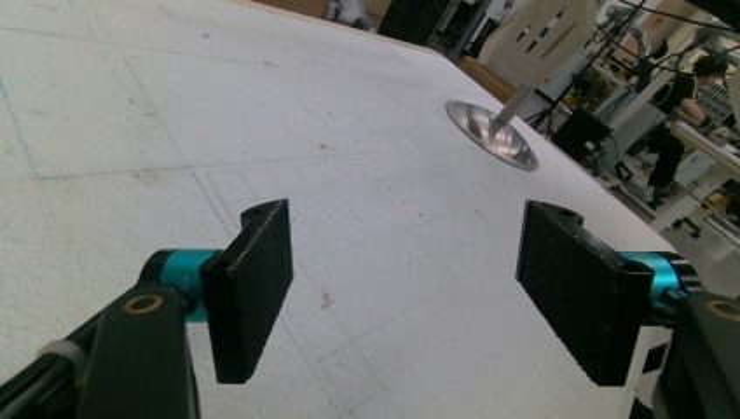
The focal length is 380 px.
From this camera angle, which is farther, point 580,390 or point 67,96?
point 580,390

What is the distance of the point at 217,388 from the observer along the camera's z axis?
0.128 metres

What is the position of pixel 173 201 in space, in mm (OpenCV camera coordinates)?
(-95, -3, 183)

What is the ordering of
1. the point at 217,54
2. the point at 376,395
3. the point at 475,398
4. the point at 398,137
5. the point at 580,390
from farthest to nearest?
1. the point at 398,137
2. the point at 217,54
3. the point at 580,390
4. the point at 475,398
5. the point at 376,395

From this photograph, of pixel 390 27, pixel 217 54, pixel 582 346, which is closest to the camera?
pixel 582 346

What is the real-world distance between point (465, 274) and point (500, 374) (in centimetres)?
6.8

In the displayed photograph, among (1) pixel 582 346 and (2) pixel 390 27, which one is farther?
(2) pixel 390 27

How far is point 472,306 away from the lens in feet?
0.760

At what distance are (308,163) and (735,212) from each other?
4789 mm

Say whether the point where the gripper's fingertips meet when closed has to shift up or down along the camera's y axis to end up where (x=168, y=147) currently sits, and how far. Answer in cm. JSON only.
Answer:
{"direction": "up", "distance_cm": 4.0}

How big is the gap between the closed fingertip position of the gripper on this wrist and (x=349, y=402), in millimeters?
84

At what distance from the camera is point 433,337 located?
0.199m

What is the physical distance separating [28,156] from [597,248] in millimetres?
215

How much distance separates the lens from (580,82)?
11.163 feet

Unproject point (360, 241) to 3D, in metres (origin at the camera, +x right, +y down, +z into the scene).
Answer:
(-0.005, 0.021, 0.226)

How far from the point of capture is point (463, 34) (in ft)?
11.153

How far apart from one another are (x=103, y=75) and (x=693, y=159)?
4176 mm

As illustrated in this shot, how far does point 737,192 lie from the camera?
3426 millimetres

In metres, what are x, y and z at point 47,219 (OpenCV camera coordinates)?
(-0.127, 0.005, 0.148)

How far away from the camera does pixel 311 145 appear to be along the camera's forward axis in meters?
0.279

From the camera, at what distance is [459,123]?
0.476 m

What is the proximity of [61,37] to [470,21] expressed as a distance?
365.6 centimetres

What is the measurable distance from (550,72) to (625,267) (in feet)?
1.496

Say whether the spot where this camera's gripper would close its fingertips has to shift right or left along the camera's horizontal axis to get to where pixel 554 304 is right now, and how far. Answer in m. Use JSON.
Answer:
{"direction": "right", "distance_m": 0.033}

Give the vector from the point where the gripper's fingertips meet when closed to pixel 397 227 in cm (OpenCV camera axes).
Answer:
(0.8, 0.7, 14.2)

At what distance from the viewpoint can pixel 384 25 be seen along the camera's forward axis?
9.575ft

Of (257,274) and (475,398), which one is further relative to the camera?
(475,398)
